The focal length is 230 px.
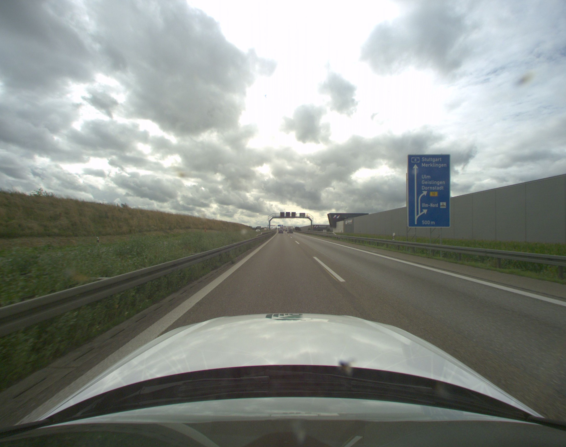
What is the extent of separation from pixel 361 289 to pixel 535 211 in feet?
236

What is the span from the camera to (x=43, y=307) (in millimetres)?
2640

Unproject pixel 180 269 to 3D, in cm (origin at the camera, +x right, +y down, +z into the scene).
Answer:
(-271, 120, 591)

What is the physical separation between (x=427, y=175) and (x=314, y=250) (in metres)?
11.0

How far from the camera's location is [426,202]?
18.0 m

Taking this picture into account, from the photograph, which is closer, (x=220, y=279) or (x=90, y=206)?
(x=220, y=279)

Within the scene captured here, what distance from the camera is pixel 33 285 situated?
101 inches

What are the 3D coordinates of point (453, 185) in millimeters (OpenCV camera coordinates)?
(13259, -2905, 17687)

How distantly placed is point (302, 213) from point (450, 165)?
184 feet

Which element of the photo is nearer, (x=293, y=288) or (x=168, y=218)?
(x=293, y=288)

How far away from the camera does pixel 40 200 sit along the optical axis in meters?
26.0

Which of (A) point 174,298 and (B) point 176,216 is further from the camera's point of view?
(B) point 176,216

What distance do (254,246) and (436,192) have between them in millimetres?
15753

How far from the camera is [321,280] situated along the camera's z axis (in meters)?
6.80

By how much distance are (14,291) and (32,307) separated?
52 centimetres

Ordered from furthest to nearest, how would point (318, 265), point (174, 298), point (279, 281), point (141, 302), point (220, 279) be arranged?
point (318, 265) > point (220, 279) > point (279, 281) > point (174, 298) > point (141, 302)

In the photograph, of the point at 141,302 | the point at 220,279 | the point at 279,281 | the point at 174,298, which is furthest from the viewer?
the point at 220,279

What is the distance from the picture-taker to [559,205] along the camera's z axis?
47.2m

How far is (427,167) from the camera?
18142 millimetres

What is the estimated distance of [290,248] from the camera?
60.7 feet

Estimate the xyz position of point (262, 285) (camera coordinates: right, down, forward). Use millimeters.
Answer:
(-574, 1713, 6247)

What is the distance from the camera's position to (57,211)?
25936mm

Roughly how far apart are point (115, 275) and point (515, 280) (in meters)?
10.3
